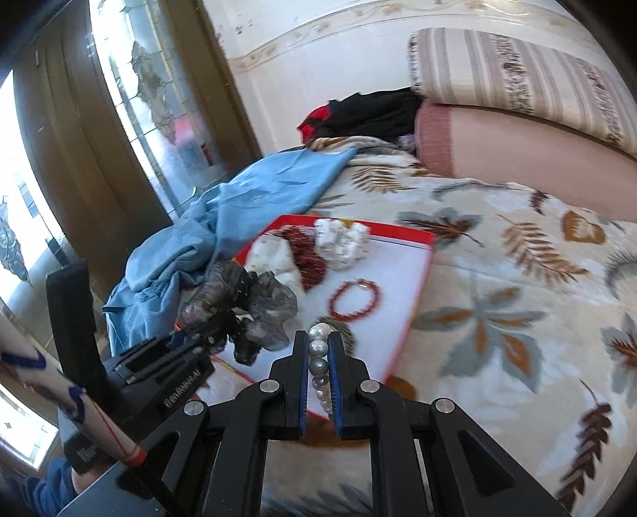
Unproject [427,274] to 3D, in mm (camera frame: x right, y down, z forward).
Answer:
(144, -1, 290)

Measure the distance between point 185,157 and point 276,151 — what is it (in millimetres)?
524

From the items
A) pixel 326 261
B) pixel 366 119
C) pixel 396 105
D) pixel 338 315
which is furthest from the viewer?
pixel 366 119

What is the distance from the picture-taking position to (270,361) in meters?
0.248

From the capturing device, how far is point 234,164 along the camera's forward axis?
1.095 meters

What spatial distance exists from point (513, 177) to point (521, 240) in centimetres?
26.2

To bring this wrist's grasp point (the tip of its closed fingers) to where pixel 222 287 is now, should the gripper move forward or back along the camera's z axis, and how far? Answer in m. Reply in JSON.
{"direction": "forward", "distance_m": 0.074}

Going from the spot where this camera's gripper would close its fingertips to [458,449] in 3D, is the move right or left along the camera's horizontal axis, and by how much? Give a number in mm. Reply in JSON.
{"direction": "right", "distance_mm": 38}

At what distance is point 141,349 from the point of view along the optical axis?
0.169m

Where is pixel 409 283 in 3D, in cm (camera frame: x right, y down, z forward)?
(11.5, 1.0, 28.0)

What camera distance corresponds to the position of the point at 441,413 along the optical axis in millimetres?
61

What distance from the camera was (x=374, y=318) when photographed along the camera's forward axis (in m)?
0.257

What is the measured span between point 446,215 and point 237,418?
0.426 meters

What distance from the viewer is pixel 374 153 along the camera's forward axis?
0.597m

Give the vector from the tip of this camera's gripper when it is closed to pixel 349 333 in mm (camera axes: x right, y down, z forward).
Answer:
(36, 26, 121)

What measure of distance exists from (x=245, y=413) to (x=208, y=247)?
14.15 inches

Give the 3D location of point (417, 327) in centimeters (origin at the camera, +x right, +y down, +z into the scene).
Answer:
(11.1, 5.6, 24.3)

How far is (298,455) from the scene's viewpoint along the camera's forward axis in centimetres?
17.0

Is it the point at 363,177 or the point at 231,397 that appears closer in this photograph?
the point at 231,397

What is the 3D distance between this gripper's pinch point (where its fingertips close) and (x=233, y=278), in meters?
0.116

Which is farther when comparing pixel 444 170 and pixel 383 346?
pixel 444 170

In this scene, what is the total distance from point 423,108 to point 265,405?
74.2cm

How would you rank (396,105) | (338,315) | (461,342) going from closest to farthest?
1. (461,342)
2. (338,315)
3. (396,105)

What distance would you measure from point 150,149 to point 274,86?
2.139 feet

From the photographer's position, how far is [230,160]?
42.03 inches

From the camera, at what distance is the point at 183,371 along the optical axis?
120 mm

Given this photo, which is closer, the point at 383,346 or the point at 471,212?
the point at 383,346
